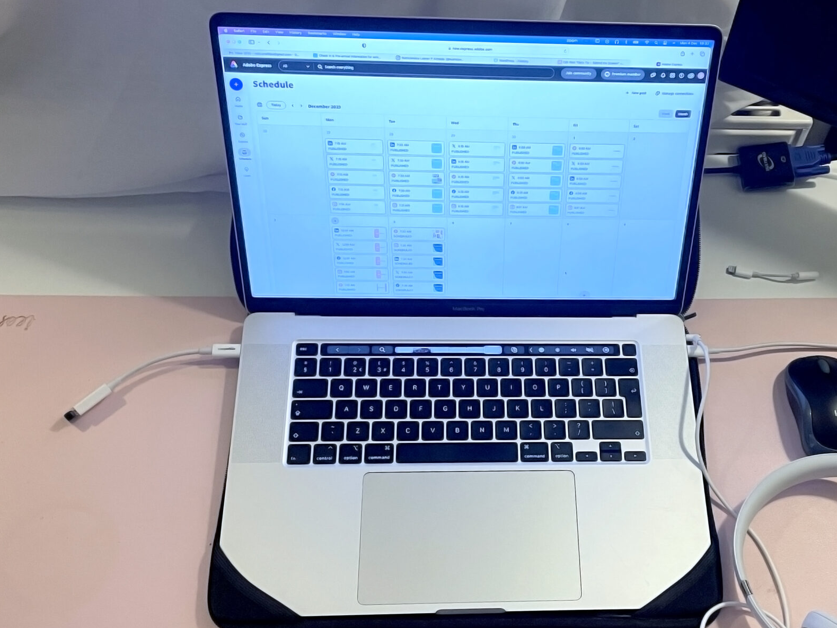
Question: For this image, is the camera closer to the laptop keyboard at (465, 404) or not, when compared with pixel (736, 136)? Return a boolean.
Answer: true

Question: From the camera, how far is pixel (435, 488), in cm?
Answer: Maybe 73.6 cm.

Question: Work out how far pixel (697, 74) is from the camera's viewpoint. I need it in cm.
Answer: The depth is 70.4 cm.

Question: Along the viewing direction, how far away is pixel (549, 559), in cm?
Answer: Depth: 71.7 cm.

